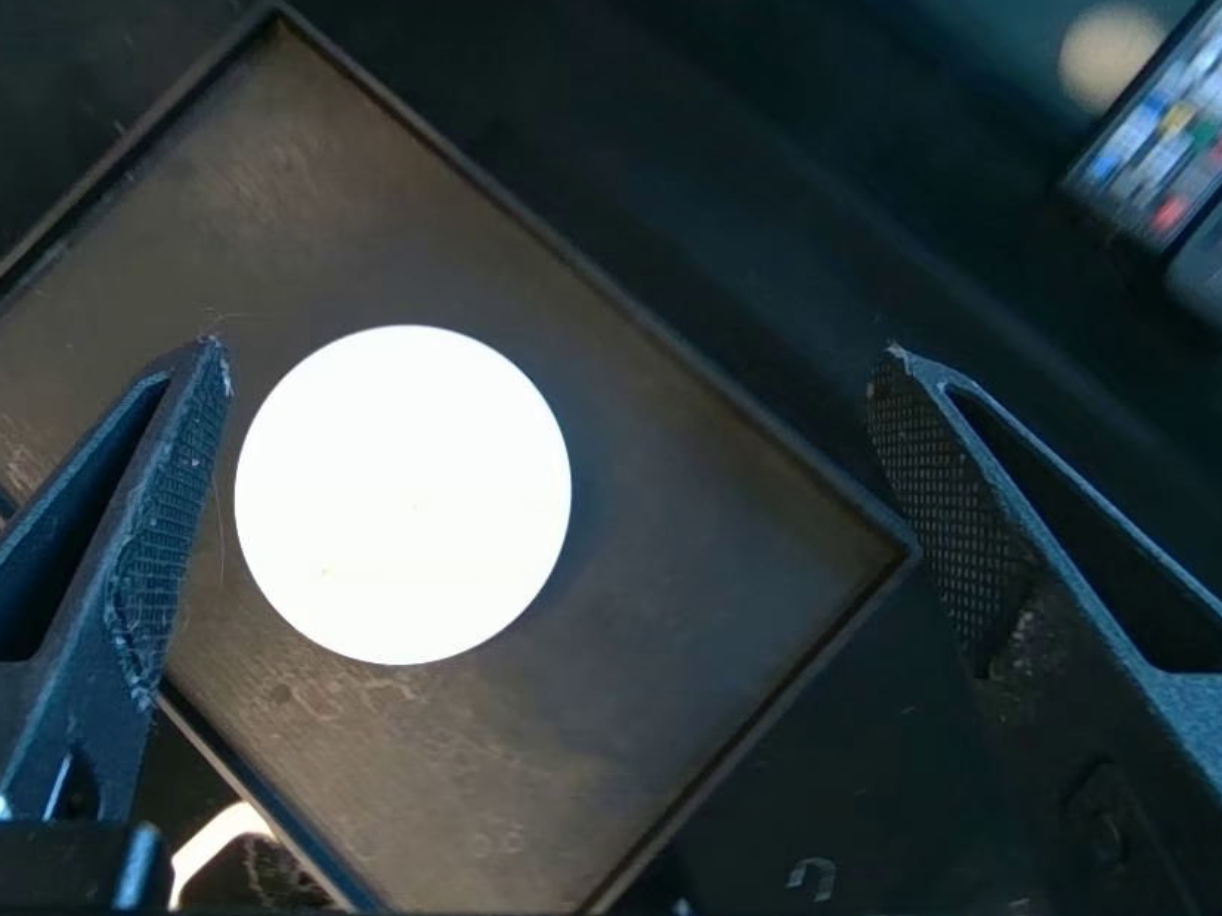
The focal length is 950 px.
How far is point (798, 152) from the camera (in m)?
0.41
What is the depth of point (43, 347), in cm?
42.8
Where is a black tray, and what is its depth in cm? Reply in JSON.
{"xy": [479, 780], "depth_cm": 37.0}
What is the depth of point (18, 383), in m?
0.42
